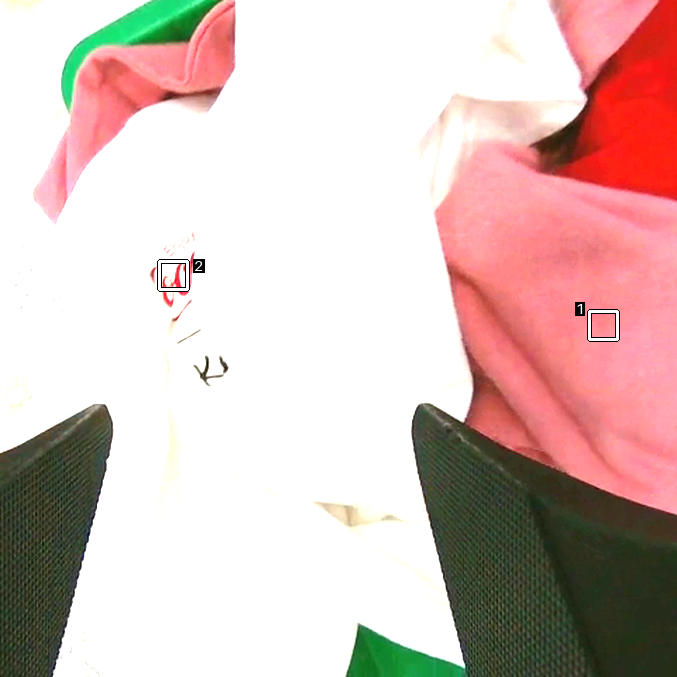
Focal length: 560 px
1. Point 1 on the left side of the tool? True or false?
false
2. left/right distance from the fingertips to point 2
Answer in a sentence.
Laterally, point 2 lies away from the gripper tips by 3.0 cm left.
